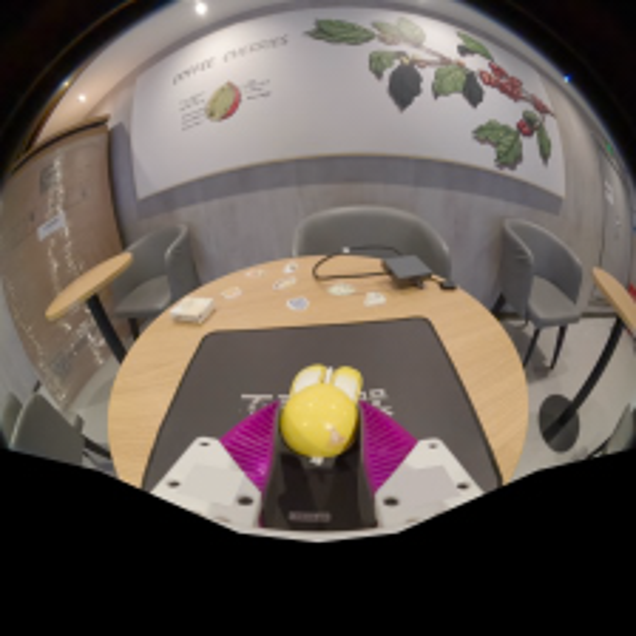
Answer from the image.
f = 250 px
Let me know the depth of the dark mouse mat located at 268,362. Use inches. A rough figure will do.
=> roughly 11 in
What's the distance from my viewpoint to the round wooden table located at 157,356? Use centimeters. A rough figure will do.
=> roughly 29 cm
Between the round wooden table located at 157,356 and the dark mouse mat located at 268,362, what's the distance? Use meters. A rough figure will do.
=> roughly 0.17 m
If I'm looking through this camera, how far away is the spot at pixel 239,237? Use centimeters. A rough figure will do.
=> roughly 142 cm
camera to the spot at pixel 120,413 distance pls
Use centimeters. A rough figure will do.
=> roughly 20 cm
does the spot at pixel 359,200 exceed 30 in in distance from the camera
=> yes
